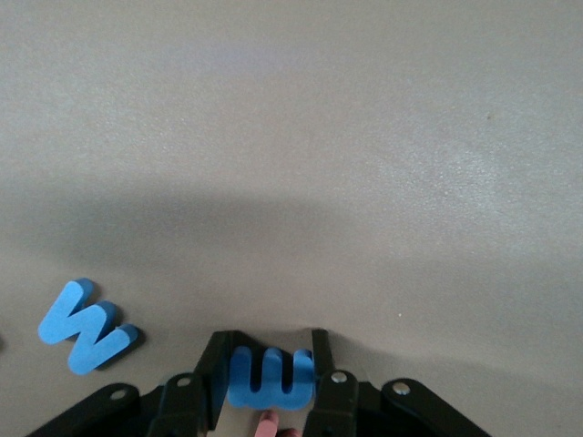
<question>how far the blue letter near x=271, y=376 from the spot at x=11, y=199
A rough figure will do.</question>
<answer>6 inches.</answer>
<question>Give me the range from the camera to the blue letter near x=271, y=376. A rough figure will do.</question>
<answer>6 inches.</answer>
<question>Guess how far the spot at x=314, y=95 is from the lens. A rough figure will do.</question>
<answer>6 inches.</answer>
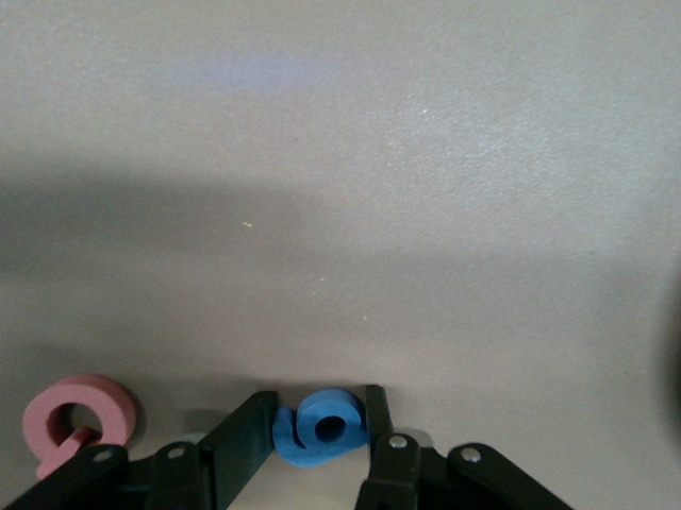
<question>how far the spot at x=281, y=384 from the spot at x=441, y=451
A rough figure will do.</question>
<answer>3 inches.</answer>
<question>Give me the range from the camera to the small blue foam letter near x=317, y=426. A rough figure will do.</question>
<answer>6 inches.</answer>
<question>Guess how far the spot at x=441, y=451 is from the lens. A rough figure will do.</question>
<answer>6 inches.</answer>
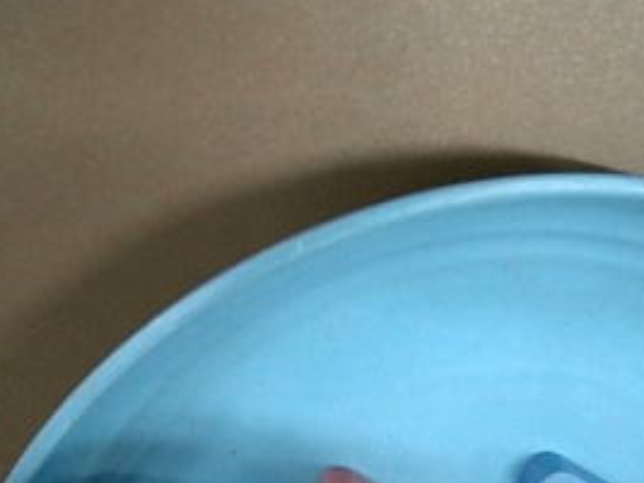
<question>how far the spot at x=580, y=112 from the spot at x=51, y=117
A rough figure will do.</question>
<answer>3 inches.</answer>
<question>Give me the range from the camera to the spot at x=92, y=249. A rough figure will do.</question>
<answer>6 inches.</answer>
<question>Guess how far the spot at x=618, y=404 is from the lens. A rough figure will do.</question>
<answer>7 inches.</answer>
